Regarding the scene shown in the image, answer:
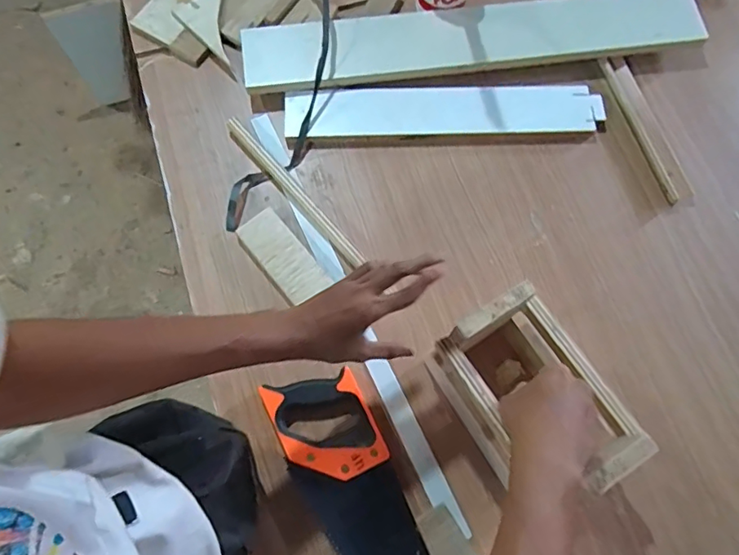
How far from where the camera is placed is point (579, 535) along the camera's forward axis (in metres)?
0.608

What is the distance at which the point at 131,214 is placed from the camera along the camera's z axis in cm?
151.0

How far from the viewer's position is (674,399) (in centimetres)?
66.7

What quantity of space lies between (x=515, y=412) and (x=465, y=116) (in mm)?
475

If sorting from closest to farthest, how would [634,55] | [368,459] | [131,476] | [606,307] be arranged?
[131,476] → [368,459] → [606,307] → [634,55]

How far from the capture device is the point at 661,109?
2.629ft

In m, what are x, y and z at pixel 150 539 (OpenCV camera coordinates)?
(-0.172, 0.206, 0.410)

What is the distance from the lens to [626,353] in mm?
688

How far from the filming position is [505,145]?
0.764 metres

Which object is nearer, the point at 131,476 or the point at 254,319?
the point at 131,476

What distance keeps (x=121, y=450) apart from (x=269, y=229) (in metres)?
0.359

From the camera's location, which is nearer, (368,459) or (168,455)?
(168,455)

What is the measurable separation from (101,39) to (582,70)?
4.064ft

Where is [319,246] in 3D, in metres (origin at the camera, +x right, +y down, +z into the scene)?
(-0.068, -0.043, 0.714)

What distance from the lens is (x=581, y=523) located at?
61.0cm

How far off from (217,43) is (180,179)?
22.4 cm

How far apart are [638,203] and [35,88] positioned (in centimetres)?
180.4

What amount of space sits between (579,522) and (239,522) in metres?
0.388

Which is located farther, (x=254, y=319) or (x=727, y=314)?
(x=727, y=314)

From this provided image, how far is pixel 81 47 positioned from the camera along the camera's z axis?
140.8cm

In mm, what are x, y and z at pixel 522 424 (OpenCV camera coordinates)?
(130, 125, 445)

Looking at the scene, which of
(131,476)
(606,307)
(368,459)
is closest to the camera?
(131,476)

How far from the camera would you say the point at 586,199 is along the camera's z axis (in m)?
0.746
